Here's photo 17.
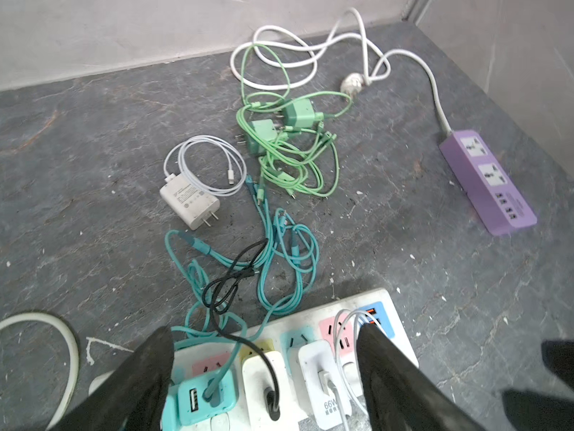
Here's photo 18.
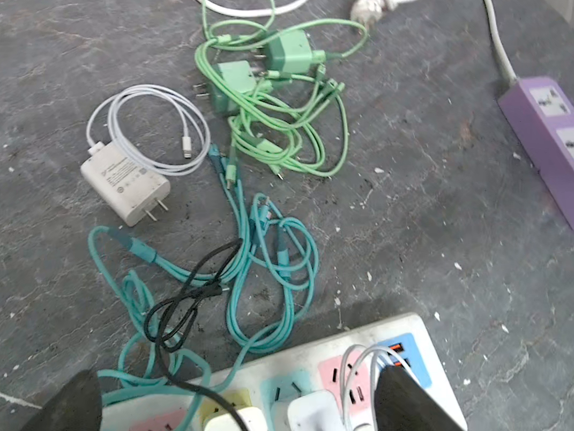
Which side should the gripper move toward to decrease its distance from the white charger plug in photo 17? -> left
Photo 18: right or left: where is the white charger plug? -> left
